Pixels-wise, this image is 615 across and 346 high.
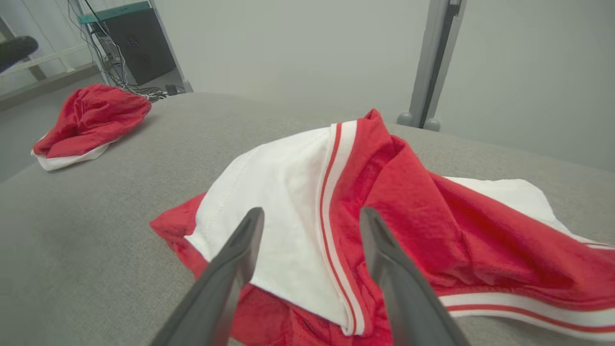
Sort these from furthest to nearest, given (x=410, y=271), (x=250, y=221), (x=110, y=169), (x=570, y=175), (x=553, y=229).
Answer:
(x=110, y=169)
(x=570, y=175)
(x=553, y=229)
(x=250, y=221)
(x=410, y=271)

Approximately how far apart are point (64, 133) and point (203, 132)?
224mm

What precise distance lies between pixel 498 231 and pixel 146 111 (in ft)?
1.760

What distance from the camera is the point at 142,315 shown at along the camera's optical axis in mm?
190

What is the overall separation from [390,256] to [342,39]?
0.705m

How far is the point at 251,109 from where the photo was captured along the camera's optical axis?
458 mm

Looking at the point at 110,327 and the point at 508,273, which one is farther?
the point at 110,327

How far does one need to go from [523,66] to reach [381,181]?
55.2 centimetres

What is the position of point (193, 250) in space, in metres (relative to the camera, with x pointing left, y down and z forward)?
(0.080, 0.041, 0.167)

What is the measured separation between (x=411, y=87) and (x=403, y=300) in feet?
2.234

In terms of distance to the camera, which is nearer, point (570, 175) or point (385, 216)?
point (385, 216)

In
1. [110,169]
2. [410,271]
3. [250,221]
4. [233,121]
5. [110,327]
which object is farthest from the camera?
[233,121]

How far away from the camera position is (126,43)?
66.36 inches

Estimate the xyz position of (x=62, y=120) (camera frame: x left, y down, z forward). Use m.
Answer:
(0.391, -0.115, 0.366)

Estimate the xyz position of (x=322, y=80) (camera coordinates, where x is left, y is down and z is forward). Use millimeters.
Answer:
(-49, -349, 739)

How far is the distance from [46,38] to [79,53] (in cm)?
27.4

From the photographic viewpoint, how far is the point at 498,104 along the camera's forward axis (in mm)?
530

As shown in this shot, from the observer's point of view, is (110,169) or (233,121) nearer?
(110,169)

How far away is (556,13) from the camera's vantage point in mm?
391

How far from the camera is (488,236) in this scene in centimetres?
14.4

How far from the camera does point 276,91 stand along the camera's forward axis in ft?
2.823

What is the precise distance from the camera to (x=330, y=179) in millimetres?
172

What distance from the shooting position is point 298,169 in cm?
15.3
